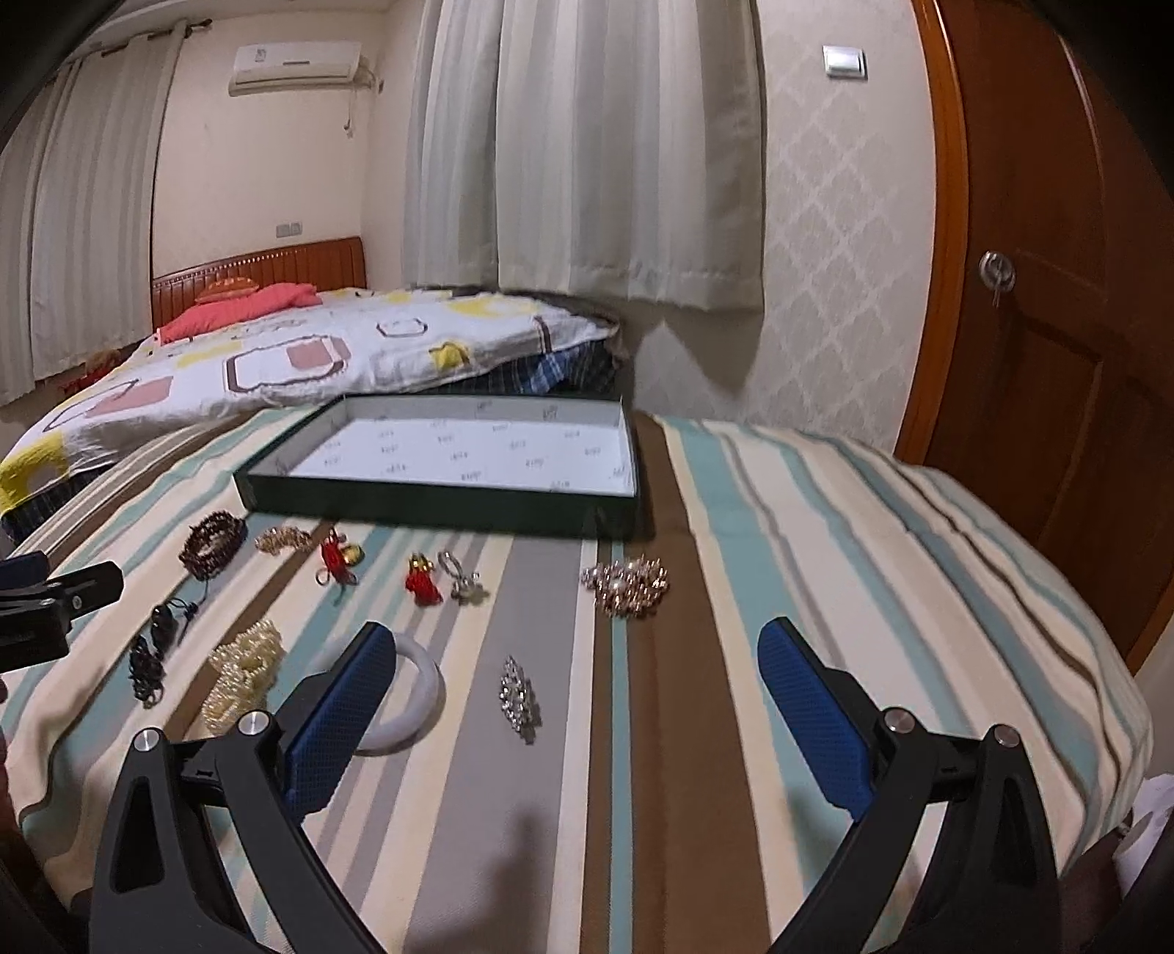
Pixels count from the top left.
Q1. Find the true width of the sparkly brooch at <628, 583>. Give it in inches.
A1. I'd put it at 1.7 in.

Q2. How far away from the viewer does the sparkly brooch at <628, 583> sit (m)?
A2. I'd estimate 0.250 m.

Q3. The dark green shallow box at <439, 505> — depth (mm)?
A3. The depth is 297 mm.

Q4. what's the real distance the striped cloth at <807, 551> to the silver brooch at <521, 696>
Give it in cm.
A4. Estimated: 22.8 cm.

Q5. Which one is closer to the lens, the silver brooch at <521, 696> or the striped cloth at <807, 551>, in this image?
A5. The silver brooch, it seems.

